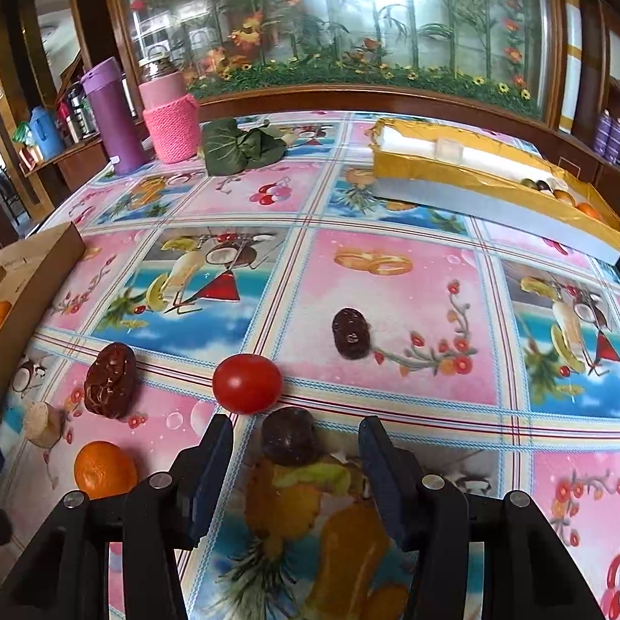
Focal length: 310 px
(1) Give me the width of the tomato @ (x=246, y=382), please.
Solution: Roughly 3.2 centimeters
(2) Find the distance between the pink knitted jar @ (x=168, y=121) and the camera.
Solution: Roughly 32.8 centimeters
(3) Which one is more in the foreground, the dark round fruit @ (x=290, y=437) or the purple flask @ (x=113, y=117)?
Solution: The dark round fruit
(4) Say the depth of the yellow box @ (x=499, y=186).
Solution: Roughly 18.7 centimeters
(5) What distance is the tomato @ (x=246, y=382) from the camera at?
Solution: Roughly 13.0 centimeters
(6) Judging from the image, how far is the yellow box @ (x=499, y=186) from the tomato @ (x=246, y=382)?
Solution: Roughly 24.6 centimeters
